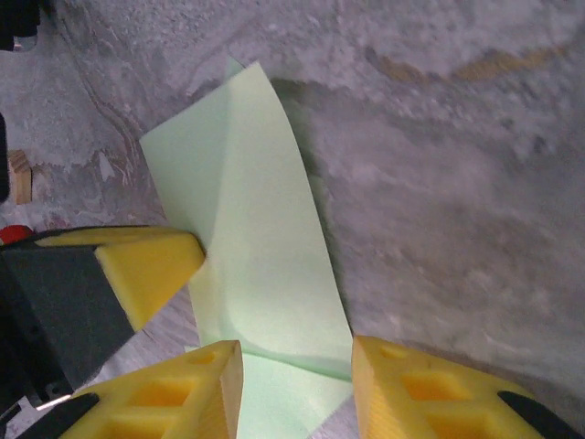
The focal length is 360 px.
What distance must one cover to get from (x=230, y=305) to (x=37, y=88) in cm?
25.4

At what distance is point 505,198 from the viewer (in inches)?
2.84

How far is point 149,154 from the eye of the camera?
0.173 m

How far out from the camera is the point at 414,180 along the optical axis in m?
0.085

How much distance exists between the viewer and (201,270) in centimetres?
16.5

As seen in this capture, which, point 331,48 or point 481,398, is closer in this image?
point 481,398

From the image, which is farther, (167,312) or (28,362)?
(167,312)

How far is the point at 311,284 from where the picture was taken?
11.8 centimetres

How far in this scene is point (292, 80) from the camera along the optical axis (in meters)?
0.102

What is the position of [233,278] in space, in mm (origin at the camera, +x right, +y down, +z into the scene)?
(-25, 24, 147)

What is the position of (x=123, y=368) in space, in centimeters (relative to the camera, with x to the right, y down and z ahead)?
(-14.9, 13.0, 31.1)

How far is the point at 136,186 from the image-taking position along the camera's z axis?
0.193m

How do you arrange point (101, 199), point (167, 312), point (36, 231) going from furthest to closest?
point (36, 231) > point (101, 199) > point (167, 312)

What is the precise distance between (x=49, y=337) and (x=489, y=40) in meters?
0.163

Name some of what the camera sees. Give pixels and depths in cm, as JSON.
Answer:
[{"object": "paper", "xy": [265, 247], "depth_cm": 12.9}]

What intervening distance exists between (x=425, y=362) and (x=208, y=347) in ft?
0.161

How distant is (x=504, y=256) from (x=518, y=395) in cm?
2.7

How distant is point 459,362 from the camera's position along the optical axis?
8.9cm
